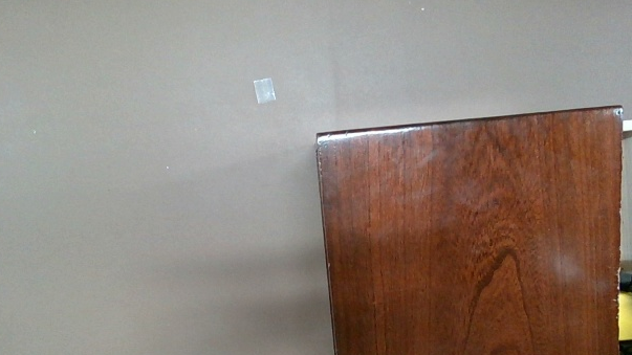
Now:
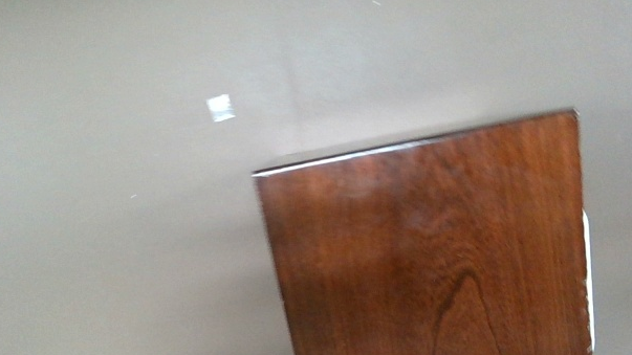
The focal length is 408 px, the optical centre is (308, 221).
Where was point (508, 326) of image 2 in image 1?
[542, 308]
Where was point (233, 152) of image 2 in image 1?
[270, 134]
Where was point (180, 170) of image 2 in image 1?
[217, 146]
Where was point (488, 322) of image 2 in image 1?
[523, 302]
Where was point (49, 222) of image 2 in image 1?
[77, 185]
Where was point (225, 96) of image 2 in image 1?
[269, 80]
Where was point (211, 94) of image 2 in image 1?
[255, 77]
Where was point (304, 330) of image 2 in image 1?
[346, 295]
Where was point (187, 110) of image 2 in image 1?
[231, 89]
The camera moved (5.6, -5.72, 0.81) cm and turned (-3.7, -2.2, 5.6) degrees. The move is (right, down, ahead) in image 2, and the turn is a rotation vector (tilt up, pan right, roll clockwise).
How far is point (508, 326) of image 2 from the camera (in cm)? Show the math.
Match in image 1: (542, 308)
Lens distortion: small
Corrected for the turn = (542, 308) rotated by (3.7, 2.2, -5.6) degrees = (567, 258)
Shift in y = 258 - 326 = -68 px
Pixels from centre = 258 - 221 = 37 px
Depth = (focal length * move down - pixels from centre * move ahead) / shift = (408 * (-5.72) - 37 * 0.81) / (-68) = (-2333.76 - 29.97) / (-68) = -2363.73 / (-68) = 34.8 cm
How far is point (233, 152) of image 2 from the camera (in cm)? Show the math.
Match in image 1: (270, 134)
Lens distortion: small
Corrected for the turn = (270, 134) rotated by (3.7, 2.2, -5.6) degrees = (276, 110)
Shift in x = 276 - 233 = 43 px
Pixels from centre = 276 - 308 = -32 px
Depth = (focal length * move right - pixels from centre * move ahead) / shift = (408 * 5.6 - (-32) * 0.81) / 43 = (2284.8 - (-25.92)) / 43 = 2310.72 / 43 = 53.7 cm
